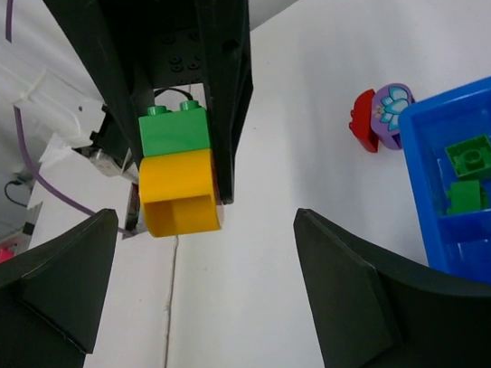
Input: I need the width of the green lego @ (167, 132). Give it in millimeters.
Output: That'd be about 19 millimeters.
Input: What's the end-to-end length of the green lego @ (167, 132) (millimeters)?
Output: That's around 32 millimeters.
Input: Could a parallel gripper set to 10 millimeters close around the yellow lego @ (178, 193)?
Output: no
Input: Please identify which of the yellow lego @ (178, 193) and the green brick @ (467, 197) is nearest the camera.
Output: I'd say the yellow lego.
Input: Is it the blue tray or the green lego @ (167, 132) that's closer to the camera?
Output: The green lego, by the look of it.
